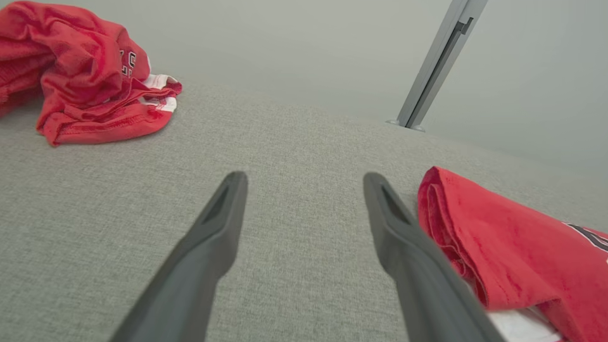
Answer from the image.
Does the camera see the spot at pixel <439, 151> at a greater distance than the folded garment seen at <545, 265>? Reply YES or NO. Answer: YES.
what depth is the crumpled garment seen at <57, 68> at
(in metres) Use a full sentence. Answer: Looking through the camera, the crumpled garment seen at <57, 68> is about 0.26 metres away.
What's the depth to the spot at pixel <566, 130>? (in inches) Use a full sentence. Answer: From where the picture was taken, the spot at pixel <566, 130> is about 28 inches away.
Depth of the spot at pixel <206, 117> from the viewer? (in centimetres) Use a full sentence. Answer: The range from the camera to the spot at pixel <206, 117> is 35 centimetres.
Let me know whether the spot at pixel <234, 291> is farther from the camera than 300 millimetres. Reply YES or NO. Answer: NO.
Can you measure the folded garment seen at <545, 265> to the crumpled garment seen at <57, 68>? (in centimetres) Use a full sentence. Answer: The Euclidean distance from the folded garment seen at <545, 265> to the crumpled garment seen at <57, 68> measures 43 centimetres.
